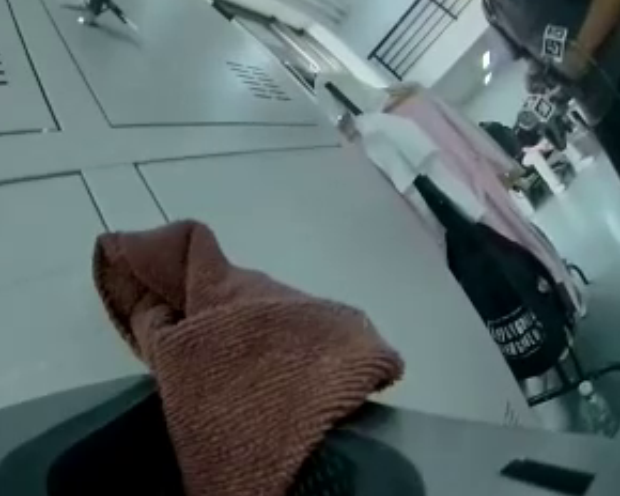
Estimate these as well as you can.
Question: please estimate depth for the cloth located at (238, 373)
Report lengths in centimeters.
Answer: approx. 7.6cm

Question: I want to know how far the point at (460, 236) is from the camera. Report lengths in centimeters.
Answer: approx. 101.6cm

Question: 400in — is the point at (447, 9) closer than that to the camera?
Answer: yep

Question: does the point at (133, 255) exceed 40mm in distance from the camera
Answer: yep

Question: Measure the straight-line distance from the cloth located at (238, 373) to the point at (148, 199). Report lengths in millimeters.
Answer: approx. 107mm

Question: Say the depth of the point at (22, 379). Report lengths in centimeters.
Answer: approx. 7.1cm

